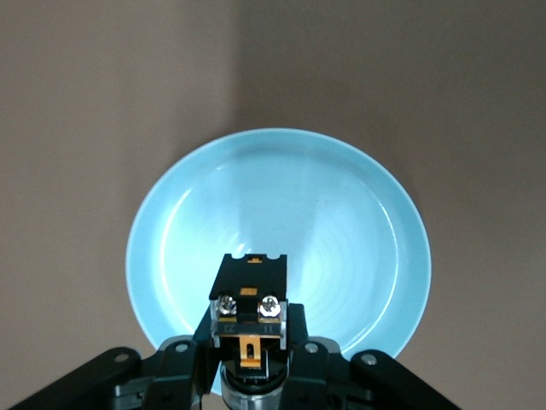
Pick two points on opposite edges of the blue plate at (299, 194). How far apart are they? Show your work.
Real span ≈ 17.5 cm
Edges: (130, 232), (429, 250)
Span in pixels = sqrt((429 - 130)^2 + (250 - 232)^2) = 300 px
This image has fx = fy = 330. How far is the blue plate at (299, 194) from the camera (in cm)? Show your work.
Distance = focal length * real span / span in pixels = 330 * 17.5 / 300 = 19.2 cm
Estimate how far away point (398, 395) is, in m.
0.091
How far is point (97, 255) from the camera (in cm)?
21.8
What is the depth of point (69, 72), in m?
0.188
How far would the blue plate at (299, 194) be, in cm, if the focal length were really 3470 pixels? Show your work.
Distance = focal length * real span / span in pixels = 3470 * 17.5 / 300 = 202.4 cm
